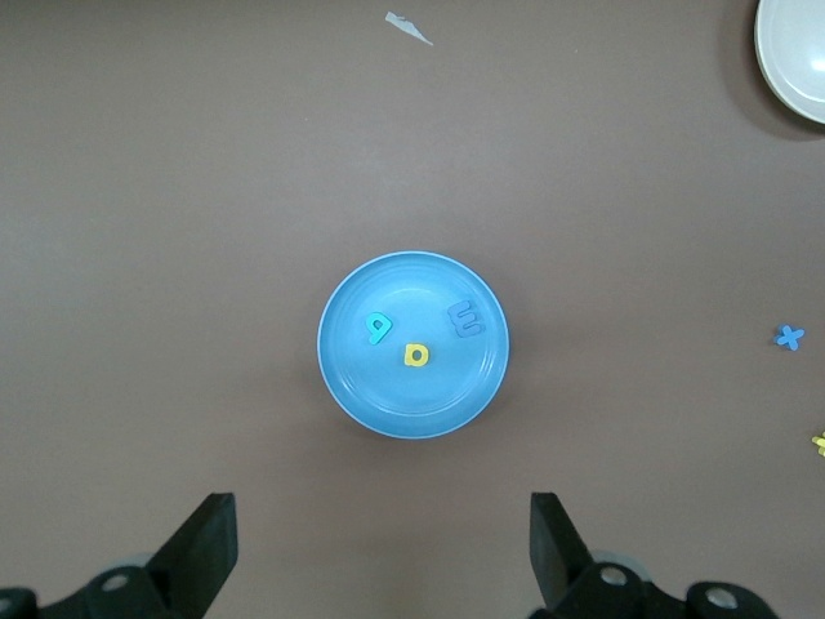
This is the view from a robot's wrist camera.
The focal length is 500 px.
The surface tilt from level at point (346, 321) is 20°.
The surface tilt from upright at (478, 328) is 77°.
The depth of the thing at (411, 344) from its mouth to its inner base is 2.0 cm.
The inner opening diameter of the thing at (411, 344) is 18.6 cm.
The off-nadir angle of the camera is 7°.
